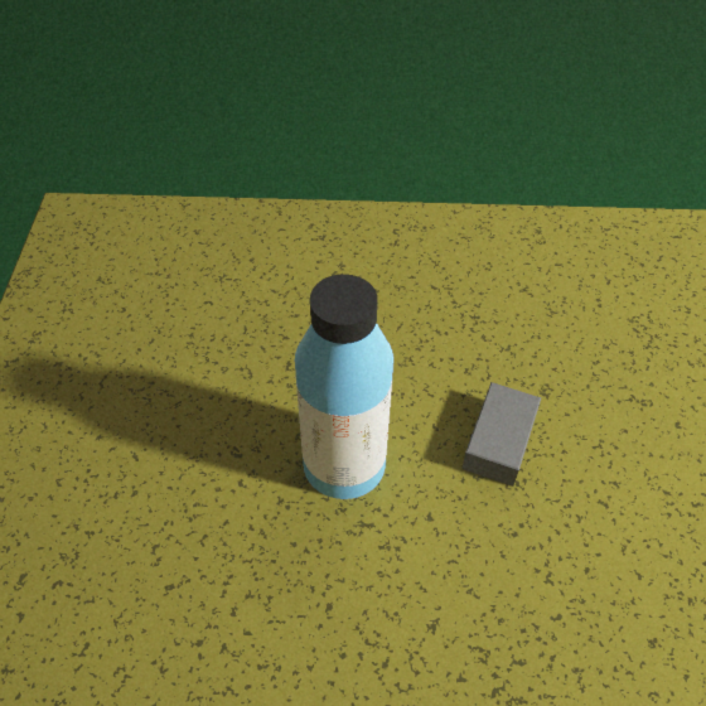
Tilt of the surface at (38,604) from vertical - 90°
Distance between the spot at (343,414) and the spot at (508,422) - 12.1 cm
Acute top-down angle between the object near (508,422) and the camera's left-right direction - 68°
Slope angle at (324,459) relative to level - 90°
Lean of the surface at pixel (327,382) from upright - 21°
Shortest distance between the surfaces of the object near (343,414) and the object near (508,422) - 4.4 cm
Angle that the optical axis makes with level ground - 52°
